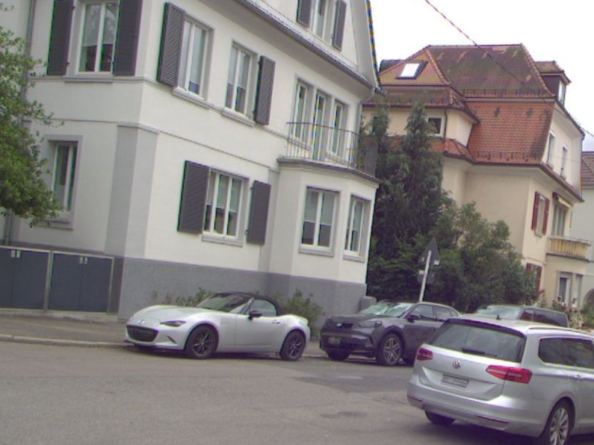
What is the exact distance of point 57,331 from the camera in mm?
14981

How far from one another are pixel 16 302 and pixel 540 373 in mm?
11770

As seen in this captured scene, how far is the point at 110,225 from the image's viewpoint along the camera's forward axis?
710 inches

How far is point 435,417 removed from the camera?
29.8 ft

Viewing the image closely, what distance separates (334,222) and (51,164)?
7.78m

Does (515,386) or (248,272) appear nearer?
(515,386)

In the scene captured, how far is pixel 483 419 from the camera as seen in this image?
762 centimetres

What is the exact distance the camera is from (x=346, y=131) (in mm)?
25652

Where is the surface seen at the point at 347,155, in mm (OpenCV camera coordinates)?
(1814, -2209, 25783)

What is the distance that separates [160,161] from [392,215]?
1323 centimetres

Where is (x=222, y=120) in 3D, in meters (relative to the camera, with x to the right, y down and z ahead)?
(-1.85, -2.53, 20.22)

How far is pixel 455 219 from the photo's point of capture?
92.8 ft

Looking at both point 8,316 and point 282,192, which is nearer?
point 8,316

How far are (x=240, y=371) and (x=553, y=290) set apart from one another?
27588 mm

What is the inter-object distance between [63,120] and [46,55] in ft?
5.64

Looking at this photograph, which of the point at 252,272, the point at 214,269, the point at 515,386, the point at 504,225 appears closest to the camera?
the point at 515,386

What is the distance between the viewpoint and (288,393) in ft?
33.5

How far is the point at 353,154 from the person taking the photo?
26.1 meters

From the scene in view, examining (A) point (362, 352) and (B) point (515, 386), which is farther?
(A) point (362, 352)

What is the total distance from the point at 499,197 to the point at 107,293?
830 inches

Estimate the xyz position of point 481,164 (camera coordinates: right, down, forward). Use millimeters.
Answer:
(8502, -2604, 33380)

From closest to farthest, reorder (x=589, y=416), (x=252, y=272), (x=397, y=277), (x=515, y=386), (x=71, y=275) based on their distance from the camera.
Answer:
(x=515, y=386) → (x=589, y=416) → (x=71, y=275) → (x=252, y=272) → (x=397, y=277)

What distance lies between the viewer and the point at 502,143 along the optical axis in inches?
1337
